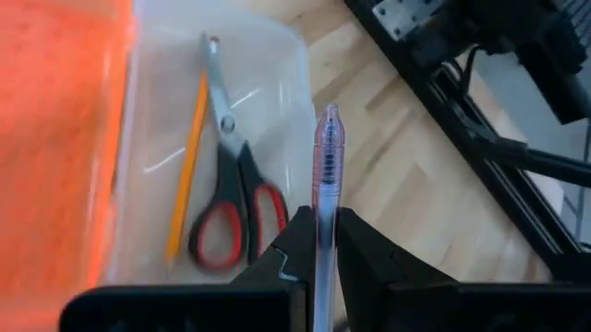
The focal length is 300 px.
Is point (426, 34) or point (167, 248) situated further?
point (426, 34)

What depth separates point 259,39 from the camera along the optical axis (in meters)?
0.33

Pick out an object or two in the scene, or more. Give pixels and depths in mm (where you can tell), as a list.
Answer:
- clear pinkish pen (325, 158)
- orange pencil (187, 166): 242 mm

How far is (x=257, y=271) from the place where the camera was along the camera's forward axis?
63 millimetres

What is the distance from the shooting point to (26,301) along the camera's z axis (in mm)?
172

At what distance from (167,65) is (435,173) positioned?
12.37 inches

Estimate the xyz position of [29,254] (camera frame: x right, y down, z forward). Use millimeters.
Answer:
(-163, 52, 179)

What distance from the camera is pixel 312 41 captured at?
371 millimetres

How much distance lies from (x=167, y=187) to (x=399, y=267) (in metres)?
0.21

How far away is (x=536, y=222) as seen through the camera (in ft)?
1.36

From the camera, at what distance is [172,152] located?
0.24 meters

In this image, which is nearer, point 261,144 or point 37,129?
point 37,129

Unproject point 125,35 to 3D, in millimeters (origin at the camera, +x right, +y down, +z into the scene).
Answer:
(-139, -107, 238)

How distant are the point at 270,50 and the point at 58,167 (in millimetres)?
227

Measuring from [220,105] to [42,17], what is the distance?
0.14m

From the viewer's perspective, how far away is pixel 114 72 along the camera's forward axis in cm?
23.7

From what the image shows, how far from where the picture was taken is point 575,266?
1.338 feet
